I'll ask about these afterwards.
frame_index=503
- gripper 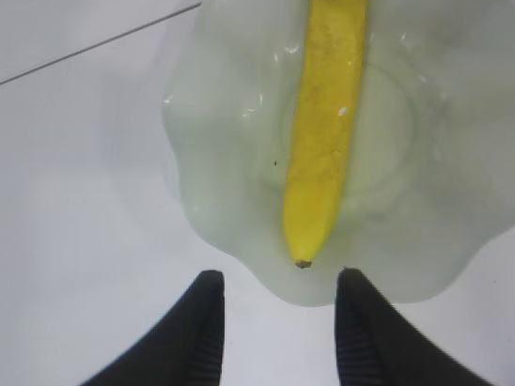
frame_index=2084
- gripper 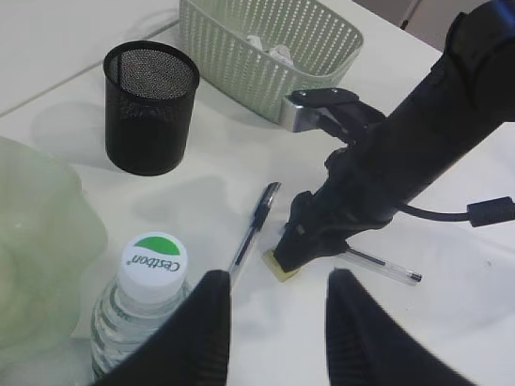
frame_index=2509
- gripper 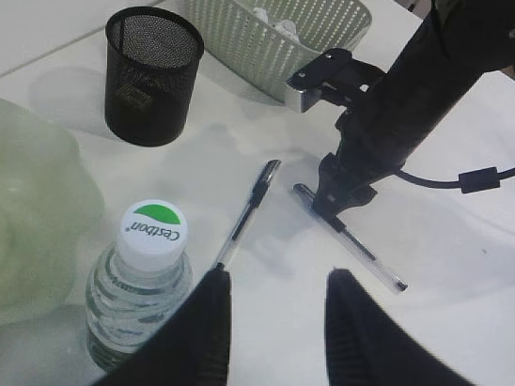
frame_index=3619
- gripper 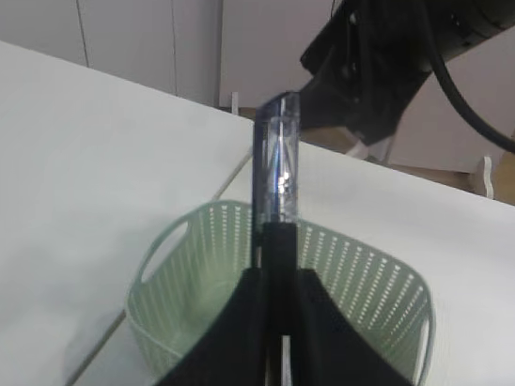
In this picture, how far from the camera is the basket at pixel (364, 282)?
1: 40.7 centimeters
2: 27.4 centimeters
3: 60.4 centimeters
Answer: 1: 40.7 centimeters
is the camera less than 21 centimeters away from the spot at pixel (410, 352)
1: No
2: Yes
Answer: 1: No
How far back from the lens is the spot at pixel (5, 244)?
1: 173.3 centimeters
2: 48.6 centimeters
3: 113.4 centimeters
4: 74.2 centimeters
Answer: 2: 48.6 centimeters
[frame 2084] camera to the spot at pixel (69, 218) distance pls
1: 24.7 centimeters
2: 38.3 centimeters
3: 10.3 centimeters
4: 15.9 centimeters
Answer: 2: 38.3 centimeters
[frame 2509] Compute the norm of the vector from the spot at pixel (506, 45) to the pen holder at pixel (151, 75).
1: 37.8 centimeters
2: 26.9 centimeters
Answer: 2: 26.9 centimeters
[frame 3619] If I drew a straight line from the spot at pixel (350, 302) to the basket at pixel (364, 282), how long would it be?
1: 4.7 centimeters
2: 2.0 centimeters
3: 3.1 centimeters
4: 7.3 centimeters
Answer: 3: 3.1 centimeters
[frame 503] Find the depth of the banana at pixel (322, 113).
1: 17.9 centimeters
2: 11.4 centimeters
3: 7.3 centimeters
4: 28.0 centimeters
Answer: 4: 28.0 centimeters
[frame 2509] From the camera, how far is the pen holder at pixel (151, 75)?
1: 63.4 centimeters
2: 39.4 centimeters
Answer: 2: 39.4 centimeters
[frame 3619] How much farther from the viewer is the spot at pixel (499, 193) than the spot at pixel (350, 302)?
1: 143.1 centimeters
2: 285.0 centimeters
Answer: 1: 143.1 centimeters
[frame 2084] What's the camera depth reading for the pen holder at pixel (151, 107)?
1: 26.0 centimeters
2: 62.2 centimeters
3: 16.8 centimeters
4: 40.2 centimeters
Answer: 4: 40.2 centimeters
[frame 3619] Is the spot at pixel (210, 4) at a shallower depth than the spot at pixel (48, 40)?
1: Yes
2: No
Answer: 2: No
